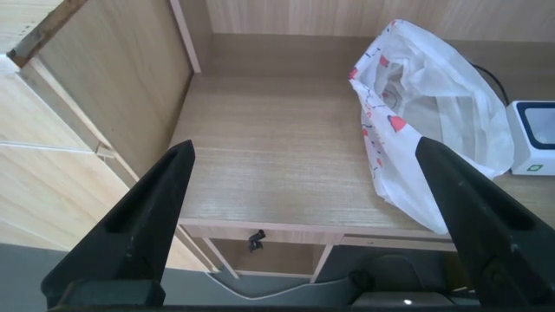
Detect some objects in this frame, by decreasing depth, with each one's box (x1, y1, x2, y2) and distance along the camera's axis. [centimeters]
1. white plastic bag: [349, 20, 514, 234]; 54.3 cm
2. small black object: [249, 230, 265, 252]; 47.0 cm
3. white electronic device: [506, 101, 555, 175]; 44.2 cm
4. wooden cabinet: [0, 0, 555, 282]; 34.3 cm
5. small black object: [415, 138, 555, 307]; 7.7 cm

